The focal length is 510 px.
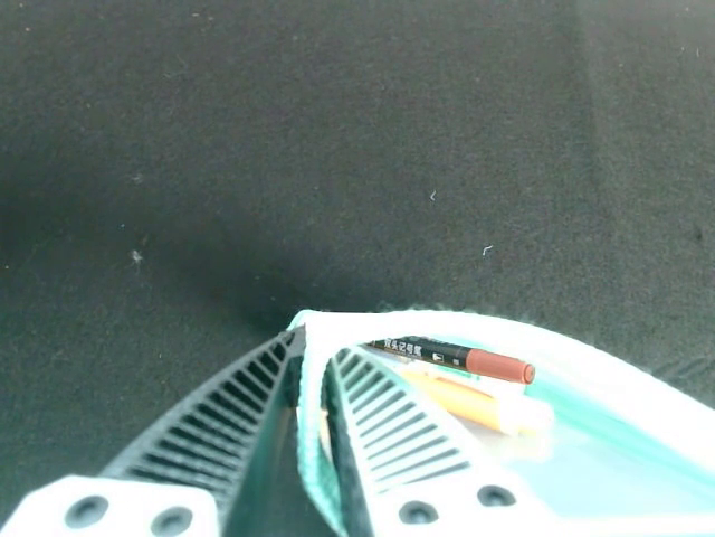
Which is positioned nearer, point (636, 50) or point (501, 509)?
point (501, 509)

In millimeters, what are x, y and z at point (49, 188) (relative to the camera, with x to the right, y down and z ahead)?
(-136, -33, 235)

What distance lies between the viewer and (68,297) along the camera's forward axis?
23.5 cm

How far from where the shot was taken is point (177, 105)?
24.1 centimetres

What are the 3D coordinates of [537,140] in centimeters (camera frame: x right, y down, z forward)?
(9.9, -6.2, 26.3)

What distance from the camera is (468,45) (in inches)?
10.10

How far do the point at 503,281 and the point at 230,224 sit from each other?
141mm

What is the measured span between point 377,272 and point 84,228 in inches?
5.50

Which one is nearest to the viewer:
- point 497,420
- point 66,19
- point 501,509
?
point 501,509

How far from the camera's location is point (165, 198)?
0.242m

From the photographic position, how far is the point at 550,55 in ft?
0.856

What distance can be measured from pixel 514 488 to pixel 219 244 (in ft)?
0.632

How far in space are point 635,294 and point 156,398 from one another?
249mm

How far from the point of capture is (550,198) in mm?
265

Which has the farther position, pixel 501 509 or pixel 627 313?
pixel 627 313

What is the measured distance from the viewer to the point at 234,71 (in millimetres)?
244

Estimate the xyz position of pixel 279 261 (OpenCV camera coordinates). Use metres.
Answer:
(-0.032, 0.000, 0.247)

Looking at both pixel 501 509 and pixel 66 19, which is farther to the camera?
pixel 66 19

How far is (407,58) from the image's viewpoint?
25.4 centimetres

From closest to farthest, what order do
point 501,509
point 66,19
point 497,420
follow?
point 501,509, point 497,420, point 66,19

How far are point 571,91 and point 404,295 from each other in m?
0.136

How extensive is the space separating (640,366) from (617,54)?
16.5 cm

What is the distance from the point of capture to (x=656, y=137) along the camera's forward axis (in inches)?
10.66
